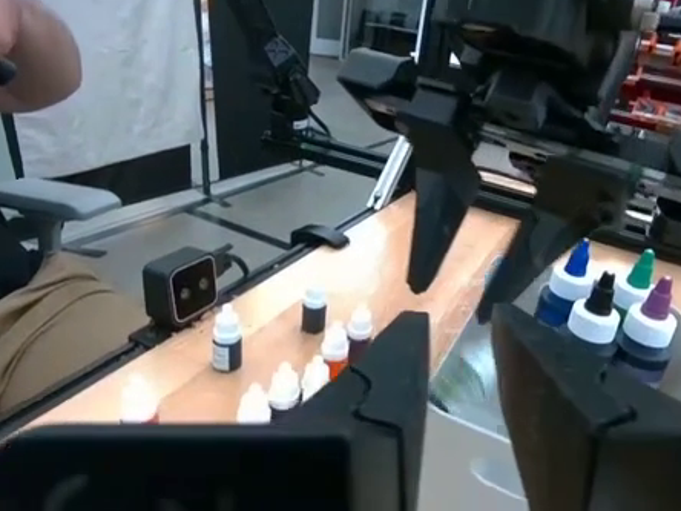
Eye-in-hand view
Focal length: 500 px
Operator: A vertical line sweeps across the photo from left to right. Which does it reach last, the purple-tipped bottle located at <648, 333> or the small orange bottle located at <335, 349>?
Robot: the purple-tipped bottle
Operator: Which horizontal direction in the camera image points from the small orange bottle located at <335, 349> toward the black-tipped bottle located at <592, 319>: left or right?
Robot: right
